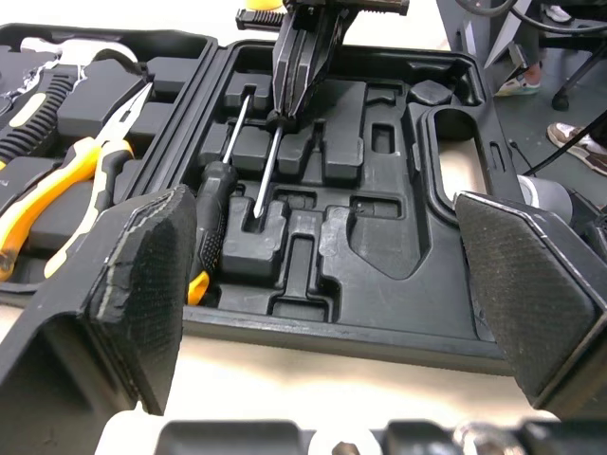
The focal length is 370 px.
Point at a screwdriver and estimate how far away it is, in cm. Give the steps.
Pixel: (220, 177)
Edges: (198, 195), (227, 201)
Apparent span = sqrt((227 - 198)**2 + (201 - 195)**2) = 30 px
True span ~ 1.6 cm
Depth = focal length * true span / apparent span = 370 * 1.6 / 30 = 19.7 cm
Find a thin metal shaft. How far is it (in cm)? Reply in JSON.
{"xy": [258, 210], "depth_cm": 19.6}
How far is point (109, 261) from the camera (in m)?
0.060
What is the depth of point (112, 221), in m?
0.068
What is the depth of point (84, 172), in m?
0.209
